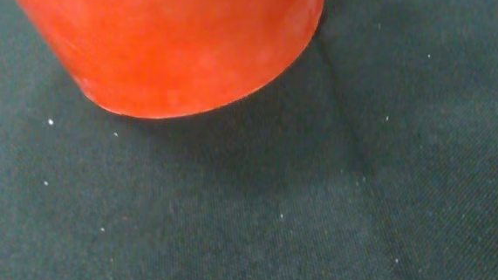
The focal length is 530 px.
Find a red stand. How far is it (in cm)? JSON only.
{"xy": [183, 25], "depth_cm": 13.8}
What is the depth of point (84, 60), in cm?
15.1
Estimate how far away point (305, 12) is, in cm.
16.4
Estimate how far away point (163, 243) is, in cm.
13.4
